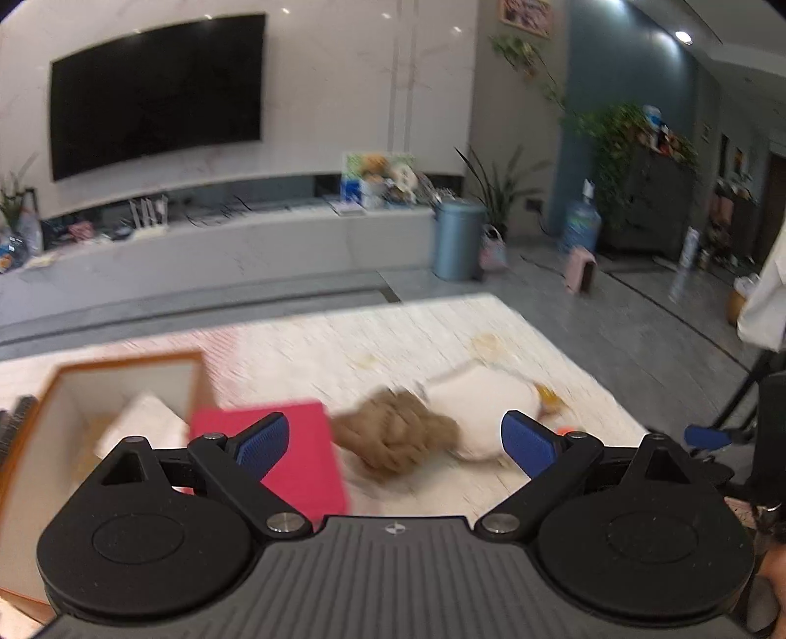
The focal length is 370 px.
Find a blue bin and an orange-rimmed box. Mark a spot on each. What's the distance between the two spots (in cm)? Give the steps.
Blue bin: pixel (460, 220), depth: about 172.4 cm
Orange-rimmed box: pixel (110, 391), depth: about 33.5 cm
Offset in the image plane: about 89.0 cm
Depth offset = 172.4 - 33.5 = 138.9 cm
Straight-line distance = sqrt(offset in the image plane^2 + depth offset^2) = sqrt(89.0^2 + 138.9^2) = 165.0 cm
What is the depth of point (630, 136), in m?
2.023
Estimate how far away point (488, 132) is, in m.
2.008
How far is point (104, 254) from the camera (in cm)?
134.7
